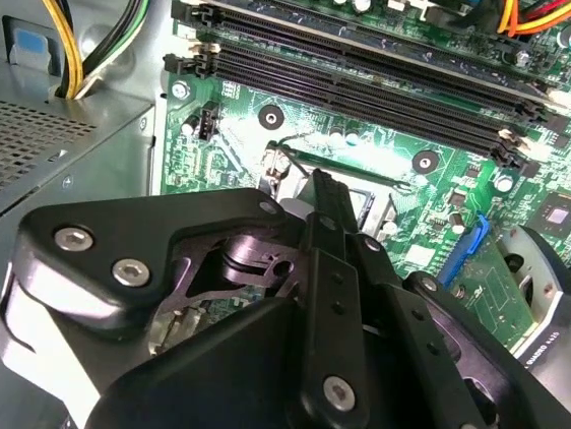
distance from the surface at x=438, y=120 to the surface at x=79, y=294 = 15.5 centimeters
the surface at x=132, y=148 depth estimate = 19.0 centimeters
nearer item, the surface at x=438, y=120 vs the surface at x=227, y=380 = the surface at x=227, y=380
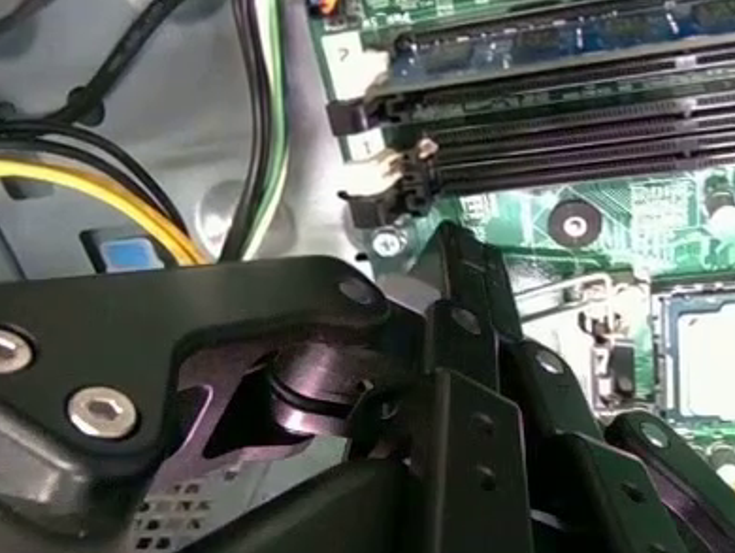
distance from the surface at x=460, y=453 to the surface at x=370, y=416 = 2.3 centimeters
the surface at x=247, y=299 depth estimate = 10.0 centimeters
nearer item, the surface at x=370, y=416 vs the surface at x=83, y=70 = the surface at x=370, y=416
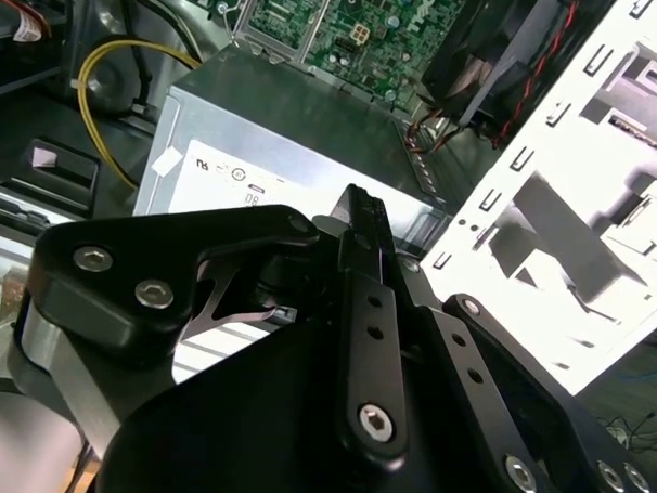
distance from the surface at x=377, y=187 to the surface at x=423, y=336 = 12.0 centimeters
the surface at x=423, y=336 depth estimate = 9.5 centimeters
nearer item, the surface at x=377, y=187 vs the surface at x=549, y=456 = the surface at x=549, y=456
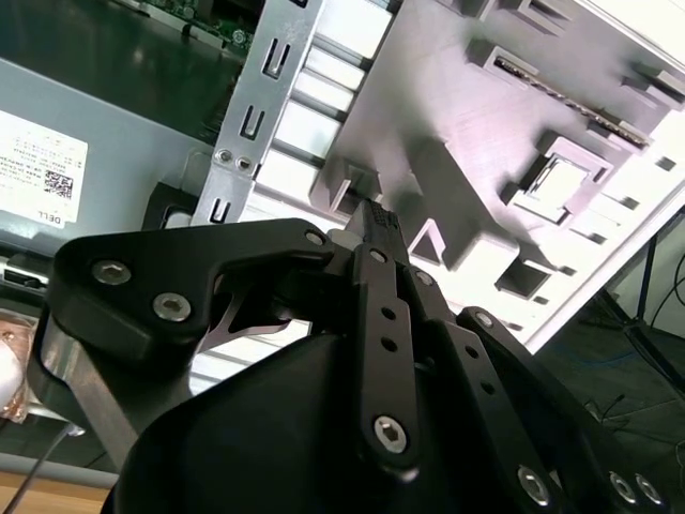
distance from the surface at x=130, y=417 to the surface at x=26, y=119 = 13.8 centimeters
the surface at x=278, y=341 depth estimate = 41.9 centimeters
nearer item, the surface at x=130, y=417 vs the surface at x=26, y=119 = the surface at x=130, y=417
